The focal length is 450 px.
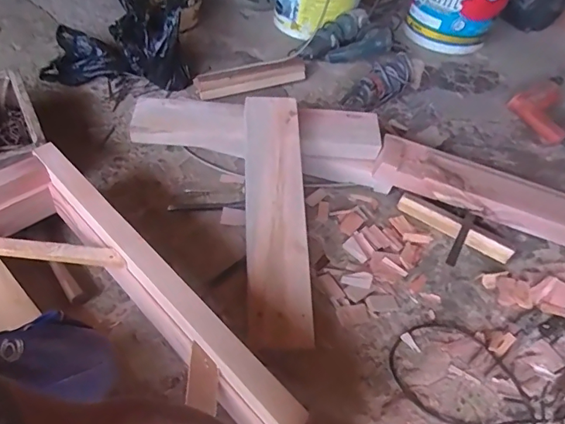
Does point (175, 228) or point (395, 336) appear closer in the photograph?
point (395, 336)

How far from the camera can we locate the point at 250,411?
59.8cm

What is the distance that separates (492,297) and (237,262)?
1.635 ft

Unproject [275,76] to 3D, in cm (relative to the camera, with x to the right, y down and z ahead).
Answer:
(-2.5, -38.0, 132.9)

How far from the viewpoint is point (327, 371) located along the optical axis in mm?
803

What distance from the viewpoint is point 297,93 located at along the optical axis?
1349 mm

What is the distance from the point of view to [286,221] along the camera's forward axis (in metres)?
0.86

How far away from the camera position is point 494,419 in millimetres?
773

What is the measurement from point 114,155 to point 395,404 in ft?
2.65

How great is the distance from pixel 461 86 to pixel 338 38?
0.39 metres

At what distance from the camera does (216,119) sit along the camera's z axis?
3.378ft

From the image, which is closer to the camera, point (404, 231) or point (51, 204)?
point (51, 204)

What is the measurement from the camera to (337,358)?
815mm

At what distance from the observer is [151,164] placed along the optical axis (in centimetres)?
106.1

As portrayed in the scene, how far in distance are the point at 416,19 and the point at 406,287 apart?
1.01 meters

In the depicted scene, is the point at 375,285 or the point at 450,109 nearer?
the point at 375,285

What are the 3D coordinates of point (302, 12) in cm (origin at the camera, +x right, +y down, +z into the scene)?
(5.4, -61.5, 148.9)

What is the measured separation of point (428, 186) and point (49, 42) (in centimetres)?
114.3

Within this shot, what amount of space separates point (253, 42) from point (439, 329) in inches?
42.12

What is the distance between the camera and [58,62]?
3.895 ft

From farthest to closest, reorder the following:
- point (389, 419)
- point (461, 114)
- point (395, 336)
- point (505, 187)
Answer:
point (461, 114) > point (505, 187) > point (395, 336) > point (389, 419)

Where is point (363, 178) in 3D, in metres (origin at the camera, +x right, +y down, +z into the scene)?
(0.179, -0.073, 1.080)

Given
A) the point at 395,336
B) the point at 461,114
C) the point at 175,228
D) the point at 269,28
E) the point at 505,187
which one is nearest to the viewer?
the point at 395,336
